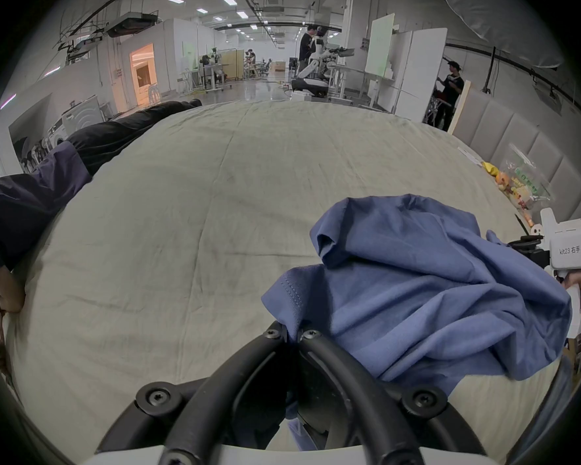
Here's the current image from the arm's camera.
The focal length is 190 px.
Q1. Estimate how far from the lens the bed @ (128, 230) is.
A1. 19.0cm

Q2. Determine whether the spot at pixel (225, 209) or the spot at pixel (405, 242) is closer to the camera.
A2. the spot at pixel (405, 242)

Q3. Depth to the spot at pixel (398, 235), please.
A3. 17.4cm

Q4. Can you estimate how far the bed @ (128, 230) is from the spot at pixel (337, 179)?
A4. 30.9cm

Q5. What's the straight distance from the spot at pixel (292, 84) over to the spot at pixel (398, 235)?
A5. 389.5cm

Q6. Distance of the spot at pixel (388, 110) from the lens?
A6. 273.1cm

